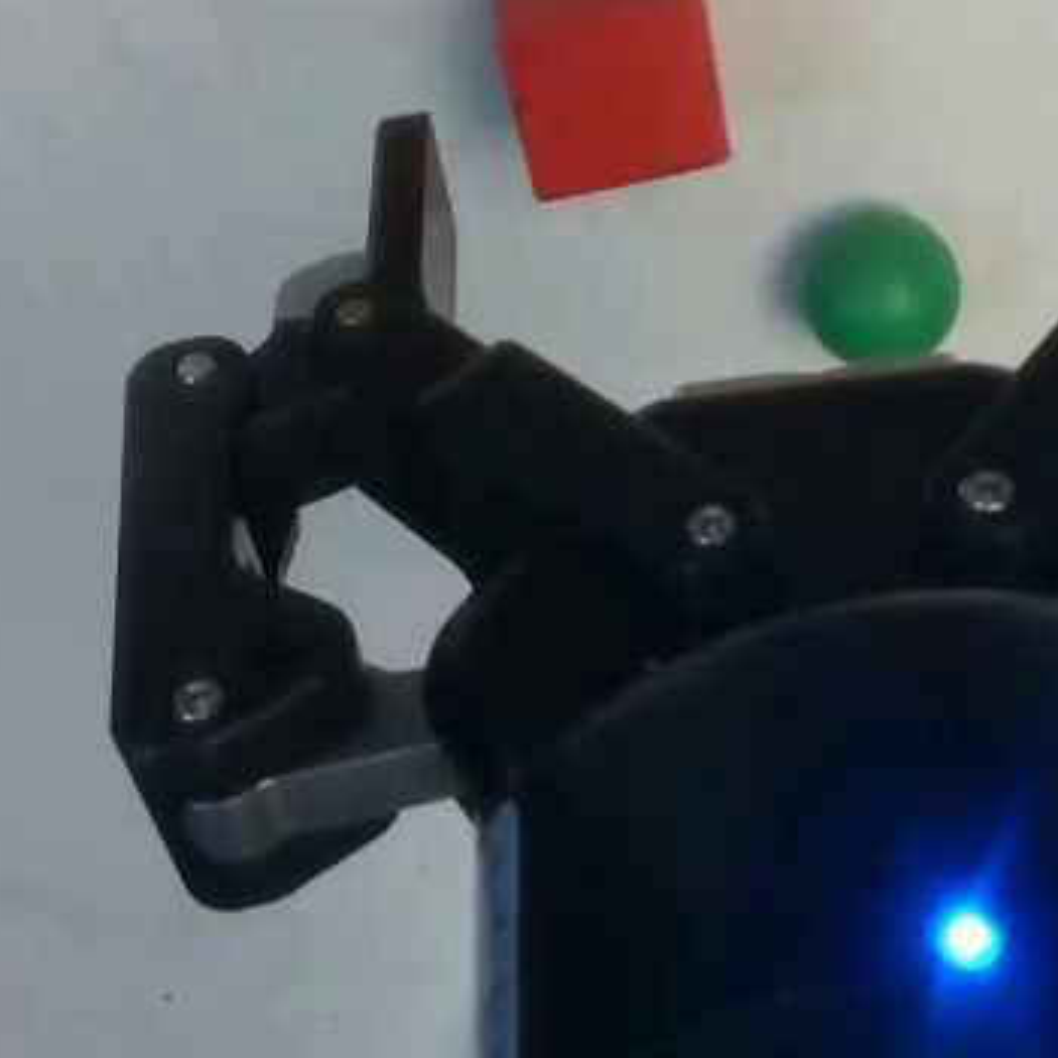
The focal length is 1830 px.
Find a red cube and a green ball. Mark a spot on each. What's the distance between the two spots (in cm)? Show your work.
Red cube: at (603, 7), depth ~ 42.4 cm
Green ball: at (878, 285), depth ~ 49.0 cm
Difference in the image plane ~ 9.7 cm
Depth difference = 49.0 - 42.4 = 6.6 cm
Total distance = sqrt(difference in the image plane**2 + depth difference**2) = sqrt(9.7**2 + 6.6**2) = 11.7 cm
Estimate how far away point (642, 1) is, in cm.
42.2
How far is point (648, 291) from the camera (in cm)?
53.1
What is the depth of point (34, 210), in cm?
50.8
